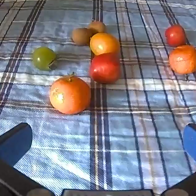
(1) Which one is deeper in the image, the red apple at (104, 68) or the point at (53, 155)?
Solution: the red apple at (104, 68)
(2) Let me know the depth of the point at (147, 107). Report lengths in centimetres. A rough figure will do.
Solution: 24cm
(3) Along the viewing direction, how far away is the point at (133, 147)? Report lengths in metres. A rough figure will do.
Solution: 0.20m
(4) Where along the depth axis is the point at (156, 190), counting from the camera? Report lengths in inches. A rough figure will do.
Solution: 7in
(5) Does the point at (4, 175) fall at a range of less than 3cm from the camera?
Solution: no
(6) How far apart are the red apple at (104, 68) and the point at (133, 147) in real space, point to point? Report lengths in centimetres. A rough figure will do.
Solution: 9cm
